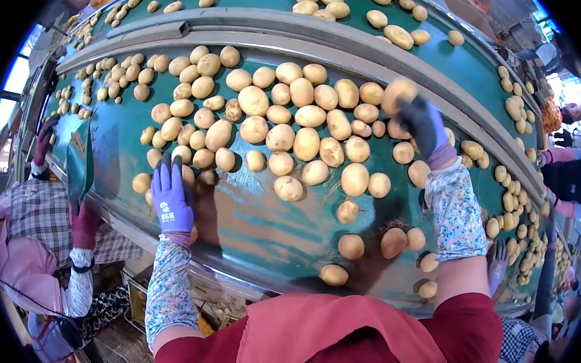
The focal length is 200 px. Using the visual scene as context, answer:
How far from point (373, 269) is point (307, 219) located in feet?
0.657

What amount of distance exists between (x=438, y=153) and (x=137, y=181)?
2.058ft

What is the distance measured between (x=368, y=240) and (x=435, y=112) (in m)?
0.309

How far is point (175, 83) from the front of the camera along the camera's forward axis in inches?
18.35

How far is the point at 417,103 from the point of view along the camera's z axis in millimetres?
269

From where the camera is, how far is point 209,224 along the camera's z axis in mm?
430

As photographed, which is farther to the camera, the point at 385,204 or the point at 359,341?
the point at 385,204

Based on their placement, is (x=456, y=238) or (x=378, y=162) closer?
(x=456, y=238)

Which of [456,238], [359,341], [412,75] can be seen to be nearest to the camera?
[359,341]

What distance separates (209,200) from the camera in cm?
43.5

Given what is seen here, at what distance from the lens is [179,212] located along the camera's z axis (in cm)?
33.3

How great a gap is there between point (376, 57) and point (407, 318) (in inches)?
19.75

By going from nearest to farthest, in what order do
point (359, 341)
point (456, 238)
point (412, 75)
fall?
1. point (359, 341)
2. point (456, 238)
3. point (412, 75)

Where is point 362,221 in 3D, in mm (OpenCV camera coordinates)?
(159, 87, 420)

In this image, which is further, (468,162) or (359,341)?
(468,162)

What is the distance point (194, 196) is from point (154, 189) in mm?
115

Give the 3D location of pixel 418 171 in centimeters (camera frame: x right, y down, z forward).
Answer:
(27.9, -2.6, 38.0)

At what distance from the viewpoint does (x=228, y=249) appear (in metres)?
0.424

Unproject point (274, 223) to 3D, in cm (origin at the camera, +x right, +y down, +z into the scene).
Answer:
(-3.4, 9.0, 42.6)

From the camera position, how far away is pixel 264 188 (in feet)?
1.427

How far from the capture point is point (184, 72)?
16.07 inches

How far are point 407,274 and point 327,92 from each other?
47.3 centimetres

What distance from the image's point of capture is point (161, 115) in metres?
0.407
